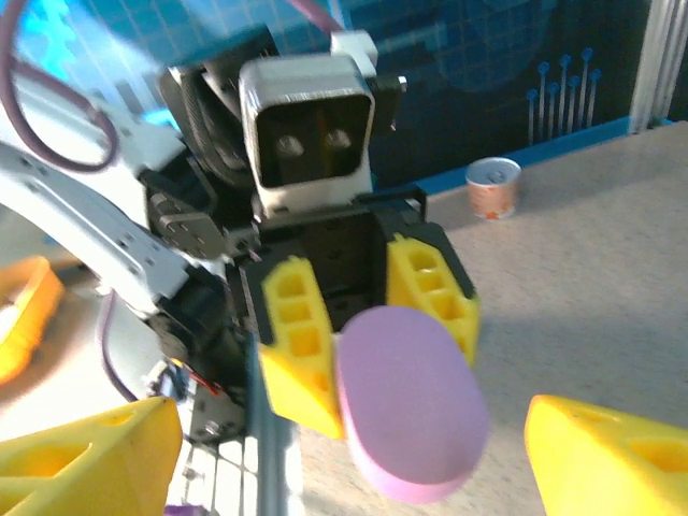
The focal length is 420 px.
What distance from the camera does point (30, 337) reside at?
65.4 centimetres

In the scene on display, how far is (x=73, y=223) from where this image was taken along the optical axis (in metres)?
0.37

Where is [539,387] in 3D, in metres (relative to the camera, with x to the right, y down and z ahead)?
(0.194, 0.126, 0.419)

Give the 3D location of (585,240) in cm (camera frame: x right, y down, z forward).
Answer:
(31.6, -2.9, 55.1)

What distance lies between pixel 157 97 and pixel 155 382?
41.4 centimetres

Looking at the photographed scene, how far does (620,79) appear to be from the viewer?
2.362ft

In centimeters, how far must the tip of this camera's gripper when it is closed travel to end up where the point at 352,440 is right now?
3.2

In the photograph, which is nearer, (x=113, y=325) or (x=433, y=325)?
(x=433, y=325)

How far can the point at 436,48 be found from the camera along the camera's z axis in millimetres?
641

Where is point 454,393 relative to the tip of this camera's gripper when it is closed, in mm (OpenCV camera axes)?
(30, 3, 27)

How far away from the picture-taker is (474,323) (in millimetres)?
152

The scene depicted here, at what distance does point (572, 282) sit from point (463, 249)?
0.479 ft

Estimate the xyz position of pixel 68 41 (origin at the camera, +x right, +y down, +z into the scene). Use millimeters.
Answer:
(-378, -301, 567)

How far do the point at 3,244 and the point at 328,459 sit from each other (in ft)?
2.96

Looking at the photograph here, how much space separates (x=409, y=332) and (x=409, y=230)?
0.06m

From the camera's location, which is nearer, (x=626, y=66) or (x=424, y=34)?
(x=424, y=34)

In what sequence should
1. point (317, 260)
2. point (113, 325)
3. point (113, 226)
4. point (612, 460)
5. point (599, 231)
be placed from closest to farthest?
point (612, 460)
point (317, 260)
point (113, 226)
point (599, 231)
point (113, 325)

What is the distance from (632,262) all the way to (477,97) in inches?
14.19

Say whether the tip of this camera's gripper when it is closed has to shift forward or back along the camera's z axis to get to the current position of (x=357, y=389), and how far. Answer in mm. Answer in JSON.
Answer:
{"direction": "forward", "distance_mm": 30}

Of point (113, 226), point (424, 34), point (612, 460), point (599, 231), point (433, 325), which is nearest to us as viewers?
point (612, 460)

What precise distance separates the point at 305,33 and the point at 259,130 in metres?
0.55

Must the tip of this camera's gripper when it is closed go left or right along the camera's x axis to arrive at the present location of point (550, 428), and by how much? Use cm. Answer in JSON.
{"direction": "right", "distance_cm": 3.9}

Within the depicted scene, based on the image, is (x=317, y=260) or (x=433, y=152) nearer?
(x=317, y=260)

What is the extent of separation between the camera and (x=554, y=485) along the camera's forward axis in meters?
0.08

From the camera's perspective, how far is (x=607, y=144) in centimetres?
69.9

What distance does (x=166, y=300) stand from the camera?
42.1 cm

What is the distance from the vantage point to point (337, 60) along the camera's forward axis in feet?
0.48
